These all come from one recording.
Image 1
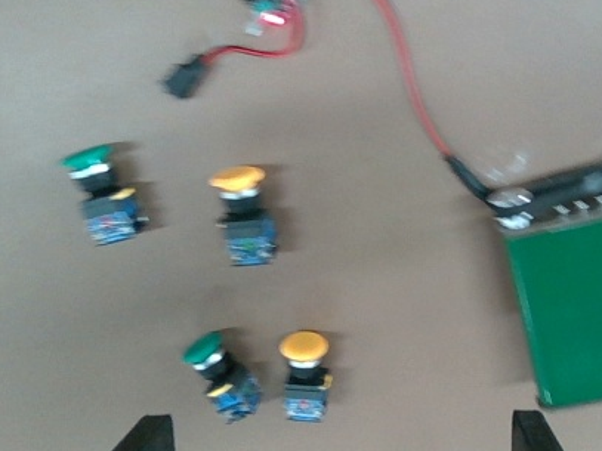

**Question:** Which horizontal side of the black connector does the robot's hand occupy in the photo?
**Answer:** right

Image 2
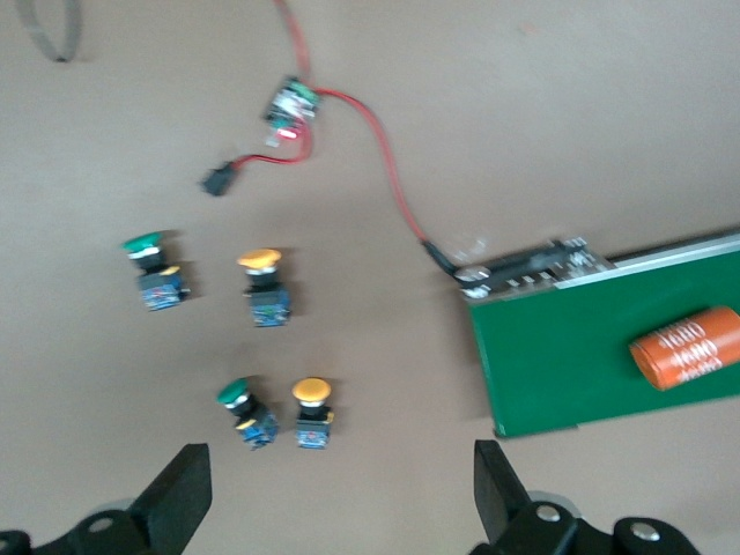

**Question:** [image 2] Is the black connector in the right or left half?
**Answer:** left

